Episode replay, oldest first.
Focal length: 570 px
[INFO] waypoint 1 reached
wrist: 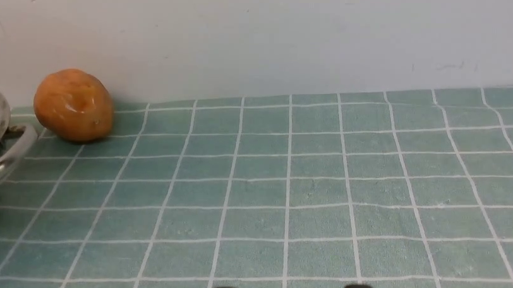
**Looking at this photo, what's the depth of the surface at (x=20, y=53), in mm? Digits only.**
597

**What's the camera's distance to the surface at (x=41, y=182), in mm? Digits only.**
499

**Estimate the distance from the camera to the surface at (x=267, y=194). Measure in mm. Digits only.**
441

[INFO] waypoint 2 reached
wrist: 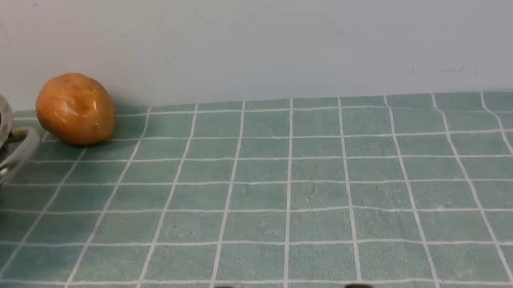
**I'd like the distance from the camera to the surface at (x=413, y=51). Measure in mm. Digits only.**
550

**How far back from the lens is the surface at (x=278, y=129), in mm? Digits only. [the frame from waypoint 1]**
537

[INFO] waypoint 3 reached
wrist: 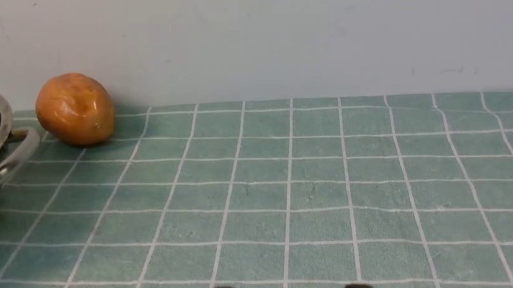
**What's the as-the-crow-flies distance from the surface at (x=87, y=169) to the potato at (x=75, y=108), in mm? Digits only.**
55

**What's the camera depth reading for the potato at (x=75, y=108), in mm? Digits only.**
518

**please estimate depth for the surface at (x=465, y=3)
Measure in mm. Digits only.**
521

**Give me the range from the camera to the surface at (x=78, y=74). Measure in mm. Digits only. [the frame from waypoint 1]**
538

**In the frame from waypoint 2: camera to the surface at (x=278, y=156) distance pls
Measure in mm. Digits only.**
501

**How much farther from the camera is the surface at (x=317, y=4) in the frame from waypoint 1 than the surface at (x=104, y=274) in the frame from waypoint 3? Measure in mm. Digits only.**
152

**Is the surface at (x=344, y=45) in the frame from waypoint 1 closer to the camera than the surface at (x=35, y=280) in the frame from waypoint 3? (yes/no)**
No.

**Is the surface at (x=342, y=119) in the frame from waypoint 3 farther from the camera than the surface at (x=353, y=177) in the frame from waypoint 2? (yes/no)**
Yes.

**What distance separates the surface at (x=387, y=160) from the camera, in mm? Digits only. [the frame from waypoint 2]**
471

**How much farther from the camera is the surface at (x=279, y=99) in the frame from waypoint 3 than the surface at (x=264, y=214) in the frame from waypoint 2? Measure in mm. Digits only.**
171

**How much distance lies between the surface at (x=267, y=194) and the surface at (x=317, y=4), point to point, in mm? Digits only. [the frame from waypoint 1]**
198

